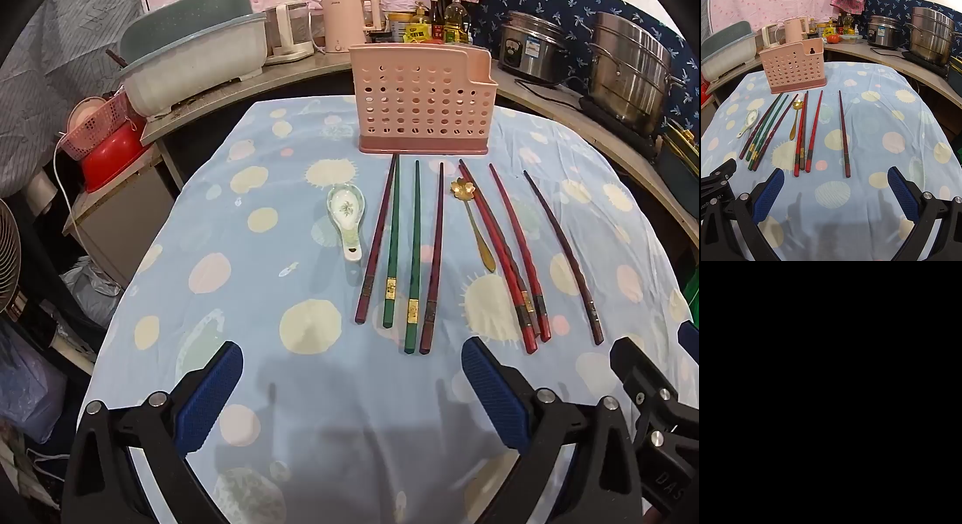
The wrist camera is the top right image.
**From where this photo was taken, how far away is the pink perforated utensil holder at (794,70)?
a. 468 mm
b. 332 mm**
b.

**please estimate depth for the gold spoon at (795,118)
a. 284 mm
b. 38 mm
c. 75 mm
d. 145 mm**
a.

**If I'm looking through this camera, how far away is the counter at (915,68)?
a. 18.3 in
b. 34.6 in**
a.

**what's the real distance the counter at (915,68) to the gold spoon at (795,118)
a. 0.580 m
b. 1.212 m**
a.

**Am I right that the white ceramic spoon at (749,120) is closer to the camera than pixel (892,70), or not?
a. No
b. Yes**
b.

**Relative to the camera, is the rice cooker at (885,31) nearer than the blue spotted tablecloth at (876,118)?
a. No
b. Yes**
a.

